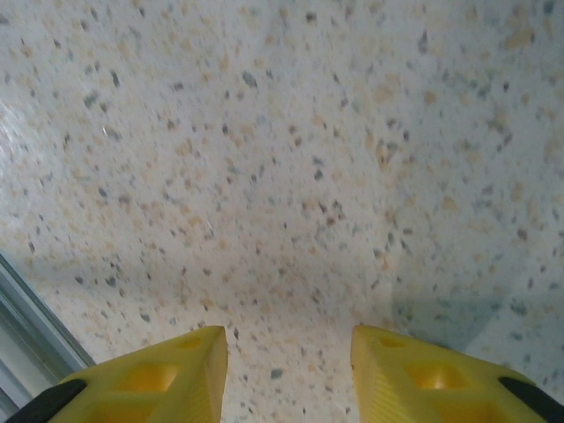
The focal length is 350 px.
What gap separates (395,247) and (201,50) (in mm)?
71

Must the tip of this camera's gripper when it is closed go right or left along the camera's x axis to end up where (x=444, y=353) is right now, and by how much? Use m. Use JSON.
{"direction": "right", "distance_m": 0.033}

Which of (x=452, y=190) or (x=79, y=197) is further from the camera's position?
(x=79, y=197)

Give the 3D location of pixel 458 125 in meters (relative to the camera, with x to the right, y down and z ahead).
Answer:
(0.040, -0.021, 0.079)

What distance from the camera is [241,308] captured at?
0.107 metres

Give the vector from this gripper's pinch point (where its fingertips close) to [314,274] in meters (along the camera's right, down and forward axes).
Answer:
(0.007, -0.018, 0.005)

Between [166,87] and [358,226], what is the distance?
2.48 inches

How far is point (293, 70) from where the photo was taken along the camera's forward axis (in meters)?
0.083

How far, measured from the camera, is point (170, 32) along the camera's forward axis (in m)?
0.087

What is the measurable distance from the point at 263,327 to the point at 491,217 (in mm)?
71

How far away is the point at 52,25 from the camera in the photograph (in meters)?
0.093

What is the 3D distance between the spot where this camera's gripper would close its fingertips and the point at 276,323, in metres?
0.014

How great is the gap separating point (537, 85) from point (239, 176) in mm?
72

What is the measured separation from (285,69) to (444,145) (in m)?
0.042

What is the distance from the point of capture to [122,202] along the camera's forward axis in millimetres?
105

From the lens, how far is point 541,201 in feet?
0.262

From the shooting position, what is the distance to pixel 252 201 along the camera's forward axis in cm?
9.6

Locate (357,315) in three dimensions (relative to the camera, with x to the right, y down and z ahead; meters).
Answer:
(0.021, 0.029, 0.099)

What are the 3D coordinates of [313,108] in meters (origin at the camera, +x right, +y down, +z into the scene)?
(0.007, -0.026, 0.085)

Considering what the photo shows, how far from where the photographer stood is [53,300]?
0.409 ft

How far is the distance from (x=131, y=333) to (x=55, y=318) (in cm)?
3.4

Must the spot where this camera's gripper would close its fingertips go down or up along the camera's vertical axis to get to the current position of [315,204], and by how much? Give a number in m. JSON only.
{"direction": "up", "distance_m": 0.038}

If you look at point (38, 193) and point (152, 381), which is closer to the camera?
point (152, 381)

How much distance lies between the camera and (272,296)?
0.104 meters
